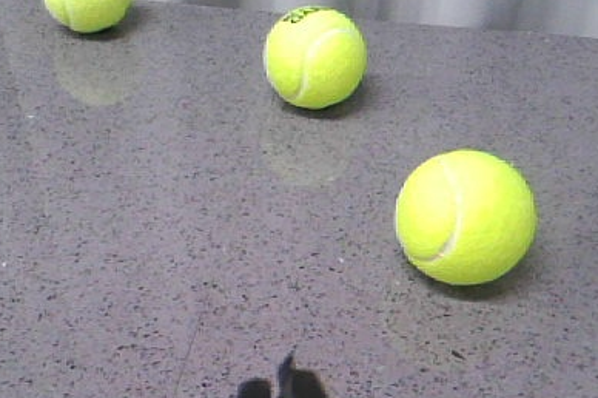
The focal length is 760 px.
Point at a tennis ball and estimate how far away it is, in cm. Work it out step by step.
Position in the image: (464, 210)
Opposite edges: (395, 217), (535, 217)
Size in the image = 535 - 395 = 140 px
Actual size: about 6.6 cm
Depth = focal length * actual size / size in the image = 760 * 6.6 / 140 = 35.8 cm
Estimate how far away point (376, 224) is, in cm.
42.6
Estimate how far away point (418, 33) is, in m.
0.62
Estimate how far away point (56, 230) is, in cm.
41.5
